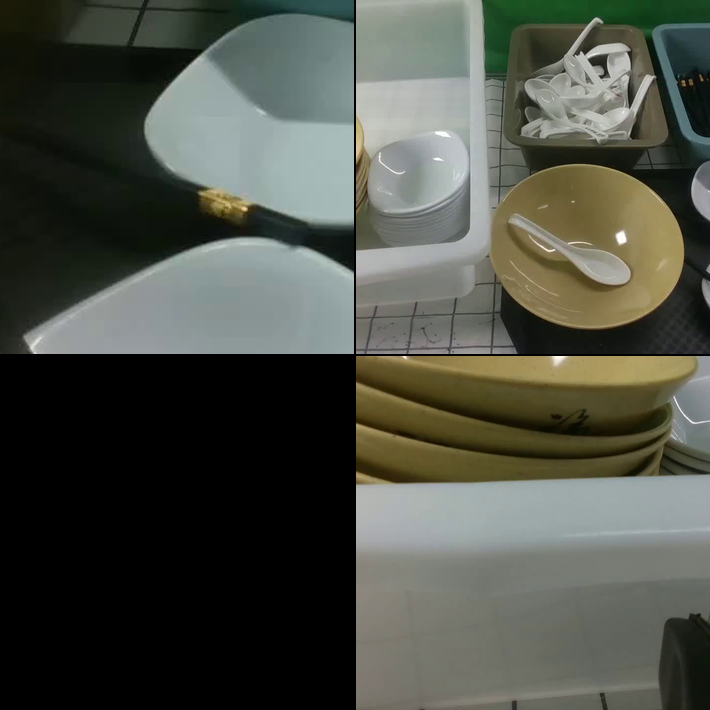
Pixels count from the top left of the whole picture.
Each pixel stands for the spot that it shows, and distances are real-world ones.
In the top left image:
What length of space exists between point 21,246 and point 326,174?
4.39 inches

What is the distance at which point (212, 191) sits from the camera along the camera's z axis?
0.309 meters

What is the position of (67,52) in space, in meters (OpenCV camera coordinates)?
(-0.046, -0.053, 0.429)

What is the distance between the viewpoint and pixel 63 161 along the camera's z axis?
38.0cm

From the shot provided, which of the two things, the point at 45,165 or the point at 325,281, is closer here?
the point at 325,281

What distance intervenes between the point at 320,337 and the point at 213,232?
0.076m

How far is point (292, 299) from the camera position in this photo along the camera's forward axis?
27.9 cm

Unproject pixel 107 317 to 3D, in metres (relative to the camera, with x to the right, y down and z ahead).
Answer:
(-0.019, 0.040, 0.277)

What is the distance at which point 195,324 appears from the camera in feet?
0.923

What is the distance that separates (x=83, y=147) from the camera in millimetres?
388

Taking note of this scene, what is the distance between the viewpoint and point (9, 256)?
341mm

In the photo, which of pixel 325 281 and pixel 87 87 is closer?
pixel 325 281

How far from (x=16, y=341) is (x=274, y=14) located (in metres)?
0.197

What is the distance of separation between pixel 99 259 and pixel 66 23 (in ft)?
0.478

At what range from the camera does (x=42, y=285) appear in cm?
32.9

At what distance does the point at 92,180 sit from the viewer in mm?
371
